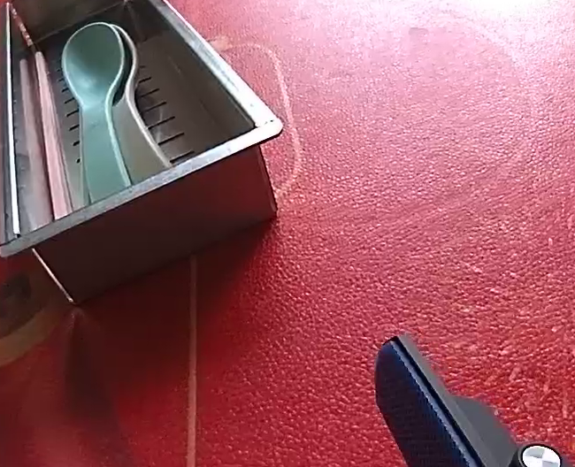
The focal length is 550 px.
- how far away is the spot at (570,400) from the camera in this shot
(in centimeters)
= 13
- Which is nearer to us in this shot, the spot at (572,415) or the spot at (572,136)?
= spot at (572,415)
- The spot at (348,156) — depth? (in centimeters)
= 21
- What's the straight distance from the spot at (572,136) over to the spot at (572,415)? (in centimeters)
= 11
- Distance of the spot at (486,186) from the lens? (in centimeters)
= 19
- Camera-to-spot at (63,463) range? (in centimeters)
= 15
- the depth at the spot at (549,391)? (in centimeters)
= 14
